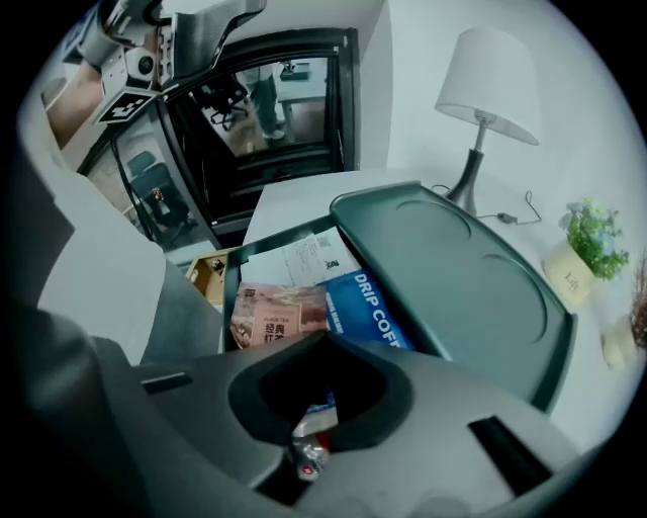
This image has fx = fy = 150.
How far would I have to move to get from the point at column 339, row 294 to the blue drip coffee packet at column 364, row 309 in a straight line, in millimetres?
23

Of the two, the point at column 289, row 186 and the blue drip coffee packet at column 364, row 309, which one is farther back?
point at column 289, row 186

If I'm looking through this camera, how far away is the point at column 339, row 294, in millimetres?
121

